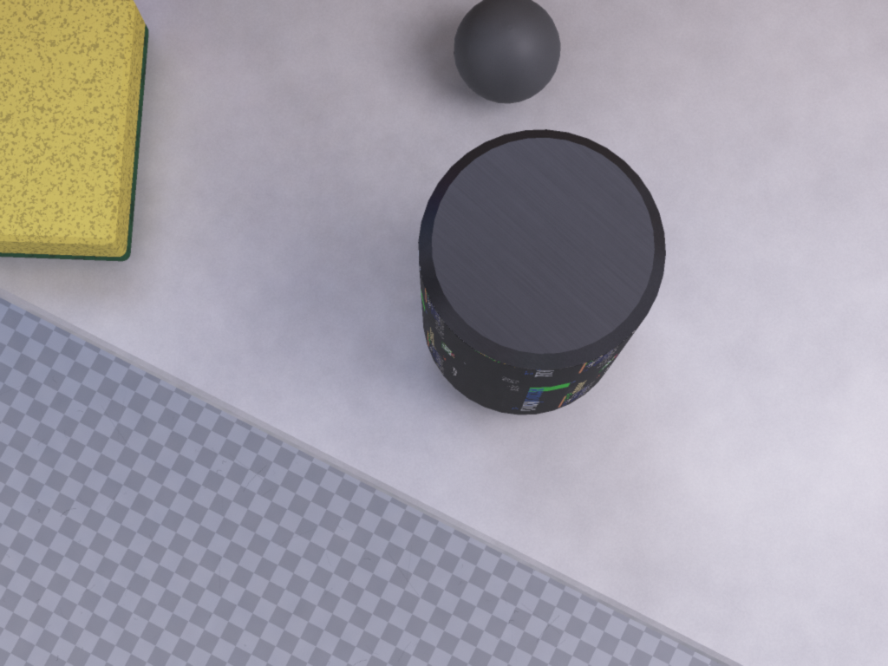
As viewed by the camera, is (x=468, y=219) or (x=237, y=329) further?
(x=237, y=329)

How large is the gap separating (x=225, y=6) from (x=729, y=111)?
20.0 centimetres

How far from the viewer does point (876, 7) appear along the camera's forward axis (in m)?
0.545

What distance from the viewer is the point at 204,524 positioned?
3.867ft

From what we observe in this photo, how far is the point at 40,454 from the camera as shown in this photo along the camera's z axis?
3.903 feet

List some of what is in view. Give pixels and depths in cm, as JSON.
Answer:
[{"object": "ball", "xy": [506, 49], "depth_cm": 50.0}]

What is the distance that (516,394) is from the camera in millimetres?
461

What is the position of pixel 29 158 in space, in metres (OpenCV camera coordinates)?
(-0.149, -0.063, 0.504)

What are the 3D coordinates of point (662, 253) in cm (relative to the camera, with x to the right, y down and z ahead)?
(6.5, -2.4, 41.5)

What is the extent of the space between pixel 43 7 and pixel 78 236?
0.089 metres

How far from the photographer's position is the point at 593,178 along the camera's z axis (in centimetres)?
41.7

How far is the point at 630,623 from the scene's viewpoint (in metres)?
1.164

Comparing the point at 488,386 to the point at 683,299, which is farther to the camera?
the point at 683,299

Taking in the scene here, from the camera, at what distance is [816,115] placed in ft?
1.759

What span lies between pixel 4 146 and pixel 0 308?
0.746 metres

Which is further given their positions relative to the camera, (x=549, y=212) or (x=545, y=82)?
(x=545, y=82)

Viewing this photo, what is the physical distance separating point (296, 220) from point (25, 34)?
12.0 cm

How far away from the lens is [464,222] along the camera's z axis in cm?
41.4
